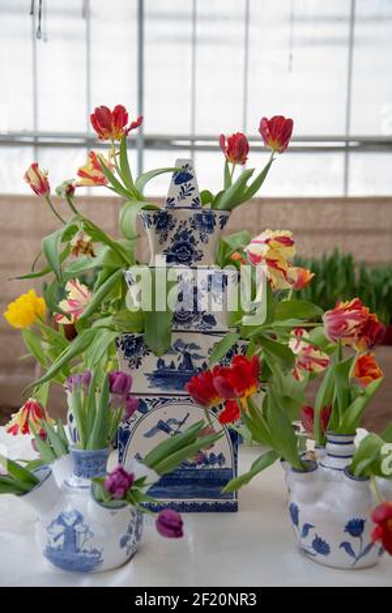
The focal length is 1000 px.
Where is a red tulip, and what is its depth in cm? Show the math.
Pixel: (353, 326)
Opposite edges: (324, 314), (382, 336)
Size in pixels = √((382 - 324)² + (336 - 314)²) = 62 px
Real size ≈ 7.1 cm
Distance from the camera = focal length · real size / size in pixels = 1000 · 7.1 / 62 = 114.5 cm
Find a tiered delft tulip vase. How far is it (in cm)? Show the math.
Pixel: (186, 353)
Opposite edges: (180, 510), (186, 160)
Size in pixels = √((186 - 180)² + (510 - 160)²) = 350 px
Real size ≈ 45.0 cm
Distance from the camera = focal length · real size / size in pixels = 1000 · 45.0 / 350 = 128.6 cm
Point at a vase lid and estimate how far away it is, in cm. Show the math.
Pixel: (183, 187)
Opposite edges: (182, 208), (184, 160)
Size in pixels = √((184 - 182)² + (208 - 160)²) = 48 px
Real size ≈ 6.4 cm
Distance from the camera = focal length · real size / size in pixels = 1000 · 6.4 / 48 = 133.3 cm
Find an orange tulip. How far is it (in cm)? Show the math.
Pixel: (113, 122)
Opposite edges: (90, 120), (140, 124)
Size in pixels = √((140 - 90)² + (124 - 120)²) = 50 px
Real size ≈ 6.5 cm
Distance from the camera = focal length · real size / size in pixels = 1000 · 6.5 / 50 = 130.0 cm
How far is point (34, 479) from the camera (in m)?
1.133
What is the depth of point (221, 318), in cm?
128.5
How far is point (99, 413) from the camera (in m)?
1.129
